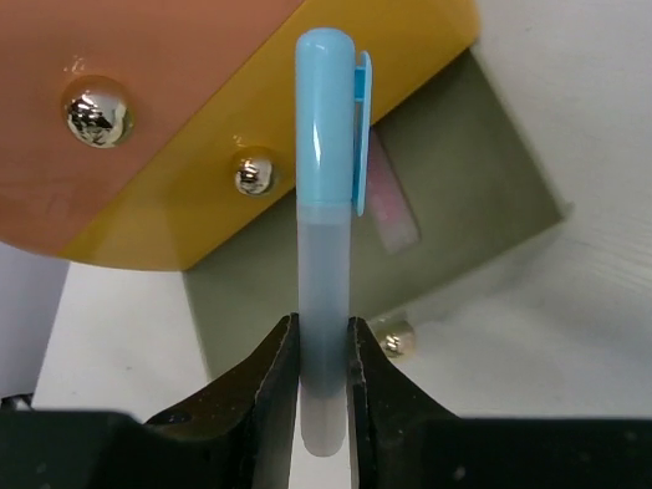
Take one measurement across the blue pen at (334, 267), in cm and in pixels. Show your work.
Real span ≈ 12.1 cm
Edges: (334, 30), (334, 453)
Span in the image = 453 - 30 = 423 px
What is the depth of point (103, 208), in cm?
21.8
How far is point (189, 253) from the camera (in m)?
0.29
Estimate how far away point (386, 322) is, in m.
0.26
